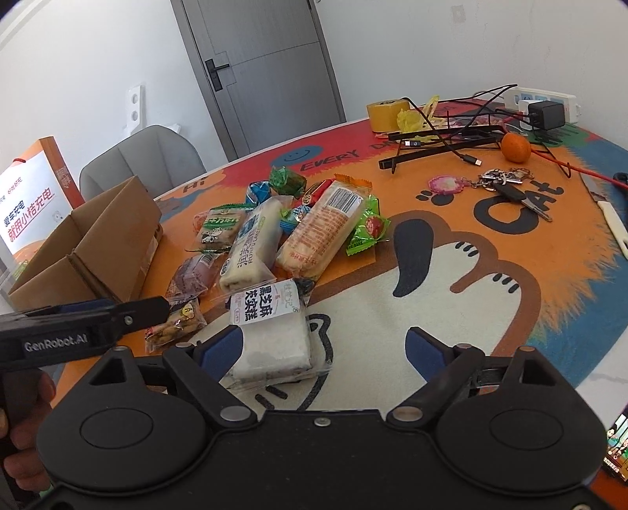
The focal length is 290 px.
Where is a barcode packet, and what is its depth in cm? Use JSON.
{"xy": [319, 236], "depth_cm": 22.0}
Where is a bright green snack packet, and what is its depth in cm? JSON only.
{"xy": [371, 227], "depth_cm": 23.6}
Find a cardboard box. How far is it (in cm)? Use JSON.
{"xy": [99, 252], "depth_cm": 22.0}
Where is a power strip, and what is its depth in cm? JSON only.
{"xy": [515, 94], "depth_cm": 42.3}
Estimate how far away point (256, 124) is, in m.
1.79
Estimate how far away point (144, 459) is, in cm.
3.6
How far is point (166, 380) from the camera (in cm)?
7.8
